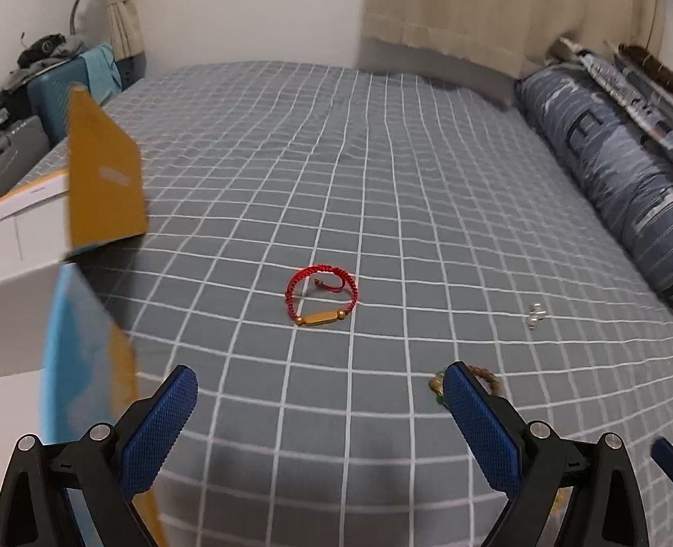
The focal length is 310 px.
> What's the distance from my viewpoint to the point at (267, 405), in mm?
213 mm.
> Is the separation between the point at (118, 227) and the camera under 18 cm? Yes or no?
No.
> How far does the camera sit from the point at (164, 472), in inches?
6.5 in.
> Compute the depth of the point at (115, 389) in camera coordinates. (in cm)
16.0 cm.
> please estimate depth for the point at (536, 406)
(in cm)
22.7 cm.
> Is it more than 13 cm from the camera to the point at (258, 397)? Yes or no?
Yes.
